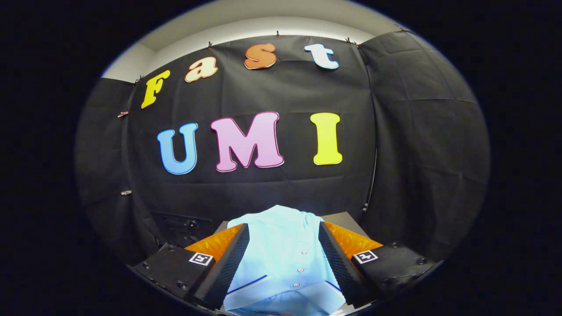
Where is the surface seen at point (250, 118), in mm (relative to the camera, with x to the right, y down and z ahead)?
(-171, -260, 664)

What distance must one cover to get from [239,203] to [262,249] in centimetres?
53.5

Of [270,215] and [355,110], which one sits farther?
[355,110]

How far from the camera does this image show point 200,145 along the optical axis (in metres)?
0.67

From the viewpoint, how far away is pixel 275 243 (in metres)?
0.24

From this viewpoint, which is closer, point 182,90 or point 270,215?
point 270,215

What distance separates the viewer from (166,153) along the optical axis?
0.66 meters

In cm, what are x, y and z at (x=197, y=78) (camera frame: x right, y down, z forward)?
(-53.2, -60.2, 60.3)

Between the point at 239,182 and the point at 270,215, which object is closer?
the point at 270,215

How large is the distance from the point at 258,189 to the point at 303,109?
1.674 ft

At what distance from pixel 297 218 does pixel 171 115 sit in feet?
3.04

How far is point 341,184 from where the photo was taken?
0.73 m

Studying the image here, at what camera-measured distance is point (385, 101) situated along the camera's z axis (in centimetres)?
60.0

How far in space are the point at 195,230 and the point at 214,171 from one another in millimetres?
379

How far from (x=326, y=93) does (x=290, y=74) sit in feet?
0.77

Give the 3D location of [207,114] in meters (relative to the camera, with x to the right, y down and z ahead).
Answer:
(-0.415, -0.305, 0.647)

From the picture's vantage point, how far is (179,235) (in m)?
0.39

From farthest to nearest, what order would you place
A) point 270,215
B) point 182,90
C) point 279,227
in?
point 182,90 > point 270,215 > point 279,227

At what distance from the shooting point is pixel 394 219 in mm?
584

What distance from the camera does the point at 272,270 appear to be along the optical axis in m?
0.17

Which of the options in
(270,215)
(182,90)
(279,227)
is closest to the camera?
(279,227)

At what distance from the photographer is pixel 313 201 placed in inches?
28.97

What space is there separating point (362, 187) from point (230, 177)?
742 millimetres
